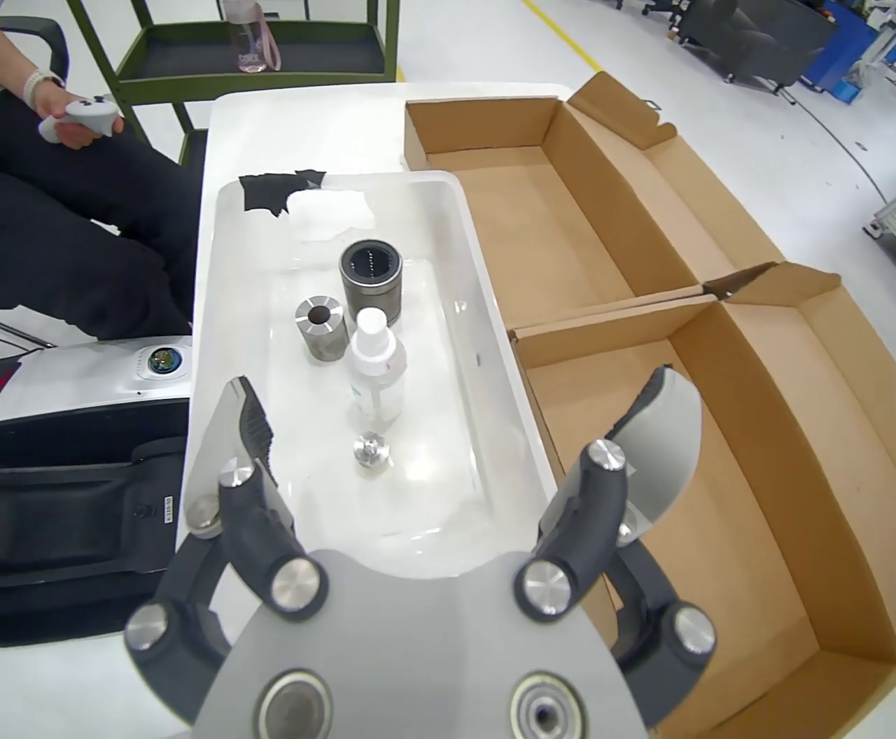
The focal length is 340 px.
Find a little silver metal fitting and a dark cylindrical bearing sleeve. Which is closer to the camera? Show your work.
Little silver metal fitting: at (372, 448), depth ≈ 22.7 cm
Dark cylindrical bearing sleeve: at (372, 278), depth ≈ 26.6 cm
Compare the depths: 22.7 < 26.6
Closer to the camera: little silver metal fitting
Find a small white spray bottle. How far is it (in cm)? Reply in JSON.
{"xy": [375, 371], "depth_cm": 20.7}
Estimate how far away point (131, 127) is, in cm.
51.3
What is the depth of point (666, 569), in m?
0.251
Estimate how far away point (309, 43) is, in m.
0.909
